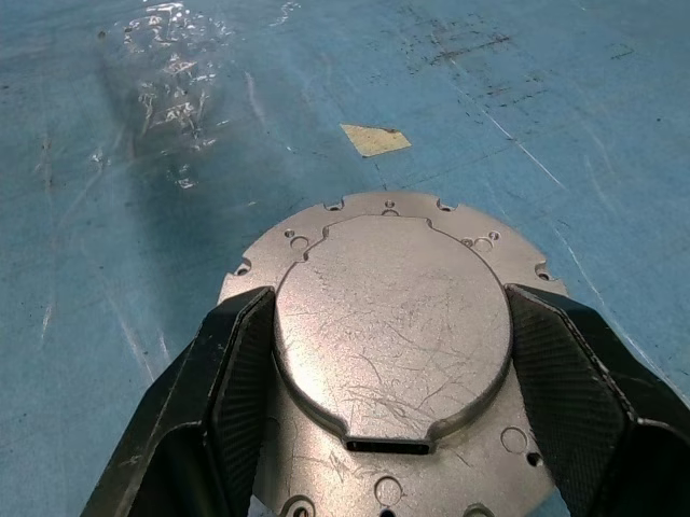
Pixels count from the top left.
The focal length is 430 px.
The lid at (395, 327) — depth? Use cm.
9.1 centimeters

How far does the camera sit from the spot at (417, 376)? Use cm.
8.4 centimeters

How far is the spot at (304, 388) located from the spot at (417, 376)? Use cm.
2.2 centimeters

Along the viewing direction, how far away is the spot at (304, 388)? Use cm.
8.4 centimeters

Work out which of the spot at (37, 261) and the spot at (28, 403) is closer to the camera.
the spot at (28, 403)

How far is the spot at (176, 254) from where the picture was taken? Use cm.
17.1 centimeters

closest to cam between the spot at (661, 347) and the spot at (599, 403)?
the spot at (599, 403)

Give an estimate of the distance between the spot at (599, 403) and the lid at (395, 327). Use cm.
3.9 centimeters

